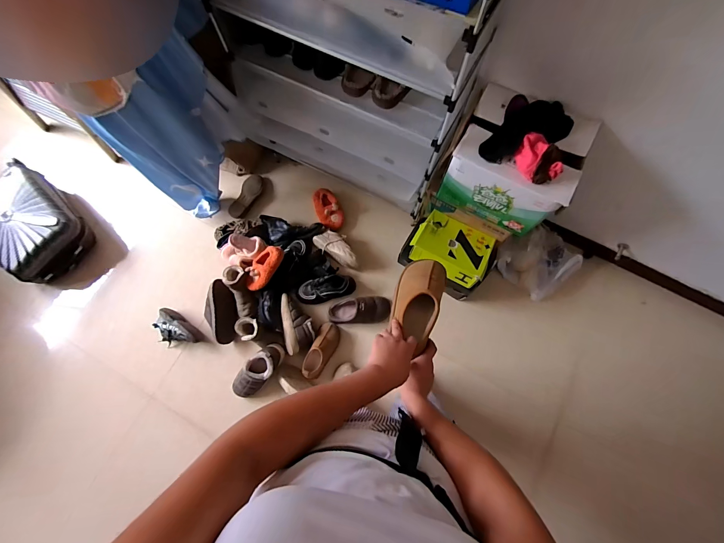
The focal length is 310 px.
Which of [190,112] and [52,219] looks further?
[52,219]

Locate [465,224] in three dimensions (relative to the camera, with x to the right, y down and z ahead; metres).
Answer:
(0.435, -0.197, 1.318)

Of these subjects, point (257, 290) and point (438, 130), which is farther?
point (257, 290)

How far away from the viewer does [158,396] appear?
4.921 ft

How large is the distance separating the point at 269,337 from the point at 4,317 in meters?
1.543

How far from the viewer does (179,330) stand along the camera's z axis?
1435 millimetres

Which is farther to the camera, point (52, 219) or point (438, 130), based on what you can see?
point (52, 219)

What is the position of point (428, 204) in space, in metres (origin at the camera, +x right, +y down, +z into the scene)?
(0.290, -0.292, 1.361)

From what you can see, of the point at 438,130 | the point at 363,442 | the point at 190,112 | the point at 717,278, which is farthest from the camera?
the point at 717,278

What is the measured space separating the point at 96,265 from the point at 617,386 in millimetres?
2756

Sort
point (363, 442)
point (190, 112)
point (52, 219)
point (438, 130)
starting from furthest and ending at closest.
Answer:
point (52, 219) > point (190, 112) > point (438, 130) > point (363, 442)

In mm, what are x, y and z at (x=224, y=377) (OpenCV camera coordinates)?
(-657, 508, 1487)

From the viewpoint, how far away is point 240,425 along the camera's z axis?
35.8cm

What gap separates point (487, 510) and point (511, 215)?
953 mm

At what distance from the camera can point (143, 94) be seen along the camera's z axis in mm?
971

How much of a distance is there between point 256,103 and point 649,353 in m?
2.050

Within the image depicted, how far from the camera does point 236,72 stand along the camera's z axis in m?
1.118

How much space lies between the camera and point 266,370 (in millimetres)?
1302

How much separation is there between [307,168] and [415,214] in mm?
661

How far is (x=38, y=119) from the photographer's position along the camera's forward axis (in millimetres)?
1693

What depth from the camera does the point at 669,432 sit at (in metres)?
1.415

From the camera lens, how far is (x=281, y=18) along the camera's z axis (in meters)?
0.905

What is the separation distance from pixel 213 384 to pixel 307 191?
1.062 m
